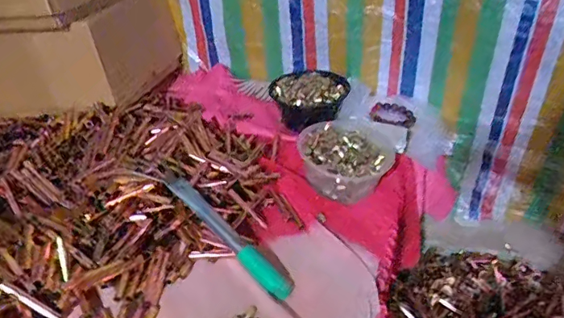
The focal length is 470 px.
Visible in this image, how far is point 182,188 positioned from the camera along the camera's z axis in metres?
0.707

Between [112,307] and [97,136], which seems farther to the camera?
[97,136]

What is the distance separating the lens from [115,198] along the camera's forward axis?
711 millimetres

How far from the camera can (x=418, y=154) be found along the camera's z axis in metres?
1.013

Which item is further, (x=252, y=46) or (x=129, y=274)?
(x=252, y=46)

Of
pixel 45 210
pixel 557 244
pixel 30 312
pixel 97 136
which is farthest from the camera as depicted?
pixel 557 244

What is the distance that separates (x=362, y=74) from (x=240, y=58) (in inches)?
11.16

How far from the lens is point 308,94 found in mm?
938

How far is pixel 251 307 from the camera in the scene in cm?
61.5

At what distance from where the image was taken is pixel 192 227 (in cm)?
71.1

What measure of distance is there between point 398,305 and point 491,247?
0.429 meters

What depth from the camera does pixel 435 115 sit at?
106.0 cm

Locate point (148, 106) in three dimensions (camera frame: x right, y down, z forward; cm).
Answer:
(-26.7, -10.4, 94.6)

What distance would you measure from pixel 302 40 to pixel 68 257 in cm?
64.3

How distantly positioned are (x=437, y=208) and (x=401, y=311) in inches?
11.43

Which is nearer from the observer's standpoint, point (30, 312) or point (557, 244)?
point (30, 312)

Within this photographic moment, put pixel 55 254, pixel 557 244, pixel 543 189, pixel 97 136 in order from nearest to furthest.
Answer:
pixel 55 254
pixel 97 136
pixel 543 189
pixel 557 244

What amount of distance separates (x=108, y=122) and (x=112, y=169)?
148mm

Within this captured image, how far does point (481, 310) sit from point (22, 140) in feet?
3.360

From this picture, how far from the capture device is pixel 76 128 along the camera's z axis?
87.7 centimetres

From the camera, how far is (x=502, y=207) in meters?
1.114

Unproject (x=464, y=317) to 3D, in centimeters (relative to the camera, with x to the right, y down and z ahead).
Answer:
(40.4, 35.0, 104.4)

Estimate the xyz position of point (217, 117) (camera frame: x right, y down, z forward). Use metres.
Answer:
(-0.133, -0.086, 0.977)
